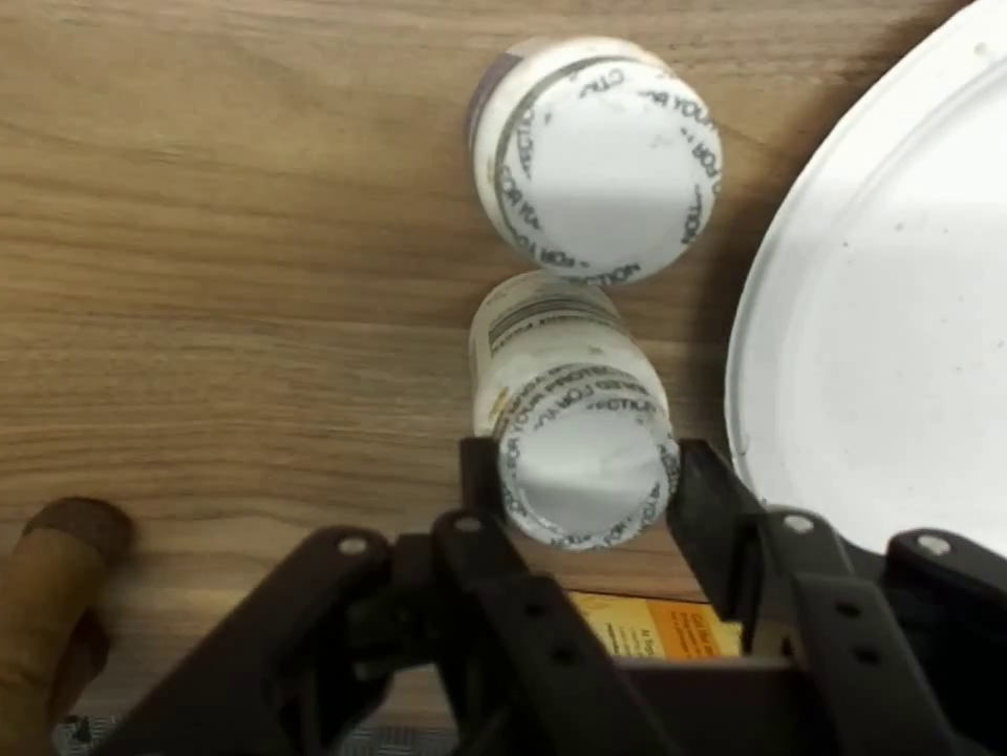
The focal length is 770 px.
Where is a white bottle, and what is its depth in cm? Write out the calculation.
Position in the image: (568, 390)
Opposite edges: (497, 438), (655, 374)
Size in pixels = √((655 − 497)² + (438 − 374)²) = 170 px
Actual size ≈ 3.8 cm
Depth = focal length × actual size ÷ size in pixels = 770 × 3.8 ÷ 170 = 17.2 cm
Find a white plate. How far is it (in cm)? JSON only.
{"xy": [922, 390], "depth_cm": 24.5}
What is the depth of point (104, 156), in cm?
21.3
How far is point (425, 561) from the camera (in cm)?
12.4
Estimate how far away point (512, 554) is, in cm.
11.8
